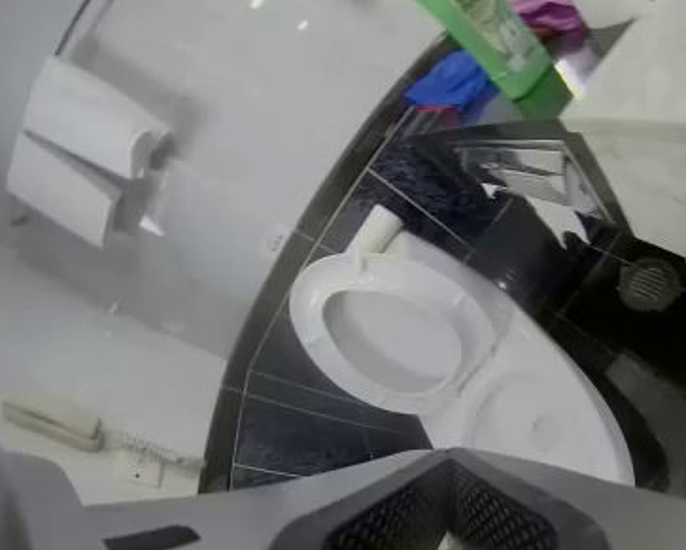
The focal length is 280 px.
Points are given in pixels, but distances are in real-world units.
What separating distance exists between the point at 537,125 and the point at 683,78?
15.3 cm

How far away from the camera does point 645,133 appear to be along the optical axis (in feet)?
0.400

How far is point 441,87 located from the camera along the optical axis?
454 millimetres

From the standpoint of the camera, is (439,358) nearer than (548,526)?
No

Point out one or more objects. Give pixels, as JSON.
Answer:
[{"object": "green bottle", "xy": [477, 12]}]

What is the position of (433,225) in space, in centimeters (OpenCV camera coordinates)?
(25.0, -14.4, 78.3)

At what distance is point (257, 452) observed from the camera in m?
0.664

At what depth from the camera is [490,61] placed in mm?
255

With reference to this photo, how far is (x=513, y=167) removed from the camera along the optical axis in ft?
1.205

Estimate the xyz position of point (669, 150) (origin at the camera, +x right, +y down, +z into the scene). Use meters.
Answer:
(0.225, -0.105, 0.110)

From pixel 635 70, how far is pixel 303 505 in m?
0.357

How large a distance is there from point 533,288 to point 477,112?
0.793m

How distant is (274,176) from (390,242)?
0.325 m

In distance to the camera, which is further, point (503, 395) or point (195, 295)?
point (195, 295)

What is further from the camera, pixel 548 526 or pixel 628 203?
pixel 628 203

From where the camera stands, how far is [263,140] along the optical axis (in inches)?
26.85

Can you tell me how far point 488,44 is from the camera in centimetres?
23.9

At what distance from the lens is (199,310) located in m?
0.833
